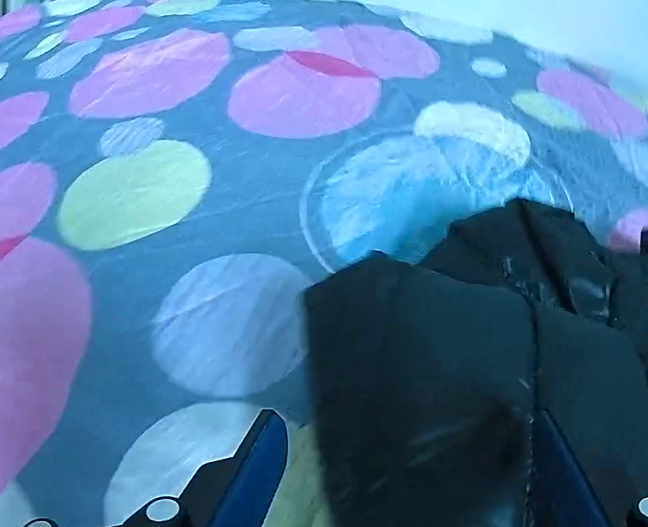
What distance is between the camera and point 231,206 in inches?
10.16

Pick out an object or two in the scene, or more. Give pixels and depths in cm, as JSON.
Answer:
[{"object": "black puffer jacket", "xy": [449, 418], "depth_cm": 11.7}]

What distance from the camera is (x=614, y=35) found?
42.1 cm

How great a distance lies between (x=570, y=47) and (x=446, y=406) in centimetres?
52.1

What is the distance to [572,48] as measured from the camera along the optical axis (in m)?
0.46

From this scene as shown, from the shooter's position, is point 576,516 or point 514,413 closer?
point 576,516

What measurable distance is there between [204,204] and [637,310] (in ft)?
0.76

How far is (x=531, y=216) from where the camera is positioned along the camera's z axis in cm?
19.8

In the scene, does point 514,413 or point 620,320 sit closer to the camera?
point 514,413

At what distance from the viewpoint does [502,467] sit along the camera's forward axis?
10.6 centimetres

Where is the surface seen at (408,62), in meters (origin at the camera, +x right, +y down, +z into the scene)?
(0.071, -0.185, 0.392)

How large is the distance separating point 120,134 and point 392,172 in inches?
7.94

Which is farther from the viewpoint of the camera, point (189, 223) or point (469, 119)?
point (469, 119)

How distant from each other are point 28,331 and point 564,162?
1.158 ft

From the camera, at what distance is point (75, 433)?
162mm

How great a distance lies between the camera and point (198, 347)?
0.637 ft

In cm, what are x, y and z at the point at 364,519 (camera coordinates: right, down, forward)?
(0.9, 6.9, 11.1)

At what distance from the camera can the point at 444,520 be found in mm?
102
